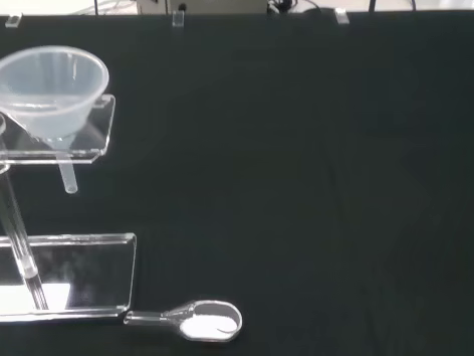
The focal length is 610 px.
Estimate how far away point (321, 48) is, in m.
0.943
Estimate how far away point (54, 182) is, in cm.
70.4
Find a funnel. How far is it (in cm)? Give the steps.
Location: (45, 91)
Opposite edges: (2, 59), (89, 111)
Span in pixels = sqrt((89 - 2)^2 + (111 - 59)^2) = 101 px
Actual span ≈ 7.9 cm
Depth = focal length * actual span / span in pixels = 610 * 7.9 / 101 = 47.7 cm
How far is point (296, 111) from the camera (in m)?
0.820
